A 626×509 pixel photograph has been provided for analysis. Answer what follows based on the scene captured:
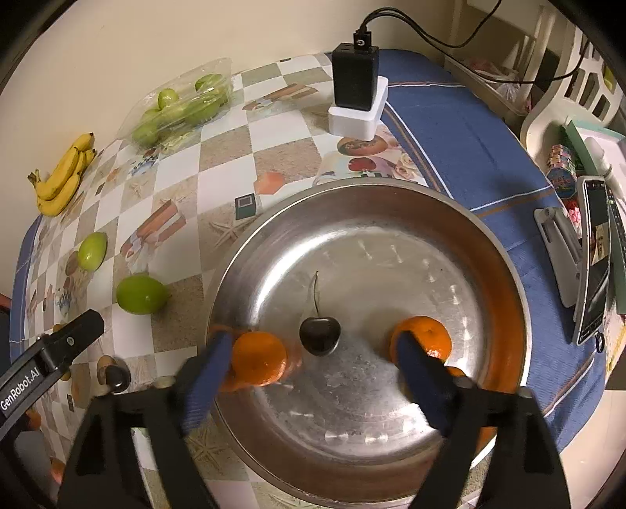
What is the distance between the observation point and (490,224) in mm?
177

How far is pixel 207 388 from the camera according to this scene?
7.6 centimetres

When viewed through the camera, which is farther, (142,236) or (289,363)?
(142,236)

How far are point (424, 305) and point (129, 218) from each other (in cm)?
33.2

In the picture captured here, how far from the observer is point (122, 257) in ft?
0.706

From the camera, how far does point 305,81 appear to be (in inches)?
10.89

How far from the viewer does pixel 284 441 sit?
0.454 ft

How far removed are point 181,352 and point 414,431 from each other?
0.197 meters

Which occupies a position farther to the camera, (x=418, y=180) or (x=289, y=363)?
(x=418, y=180)

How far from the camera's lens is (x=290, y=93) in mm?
267

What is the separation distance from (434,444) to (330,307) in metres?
0.137

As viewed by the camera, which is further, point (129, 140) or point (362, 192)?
point (129, 140)

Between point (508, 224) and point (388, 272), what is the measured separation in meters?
0.144

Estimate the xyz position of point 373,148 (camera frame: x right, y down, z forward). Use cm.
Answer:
(6.3, -12.3, 21.8)

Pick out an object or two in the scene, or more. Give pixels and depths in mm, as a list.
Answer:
- cherry (320, 336): 148 mm
- metal pan (489, 242): 141 mm

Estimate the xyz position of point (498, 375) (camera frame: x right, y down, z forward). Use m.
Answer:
(0.139, 0.079, 0.125)

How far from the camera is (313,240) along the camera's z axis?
0.184 m

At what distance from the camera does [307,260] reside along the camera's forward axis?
0.183m
